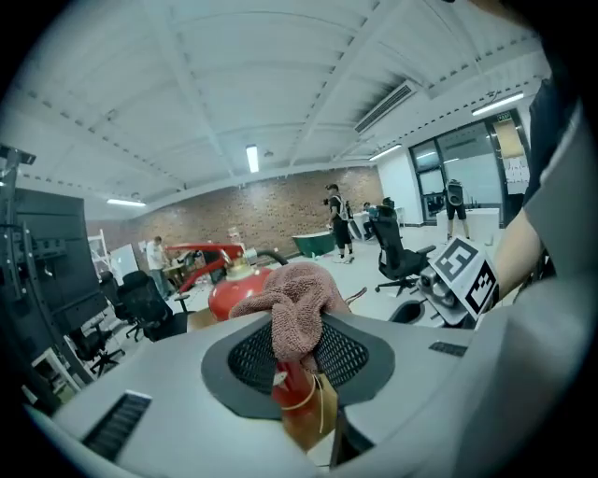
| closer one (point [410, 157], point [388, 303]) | Point [388, 303]. |
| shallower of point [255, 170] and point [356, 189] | Point [255, 170]. |
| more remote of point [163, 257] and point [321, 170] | Point [321, 170]. |
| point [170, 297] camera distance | 9 feet. |
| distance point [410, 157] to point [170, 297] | 27 feet. |
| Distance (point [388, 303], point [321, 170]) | 14 feet. |
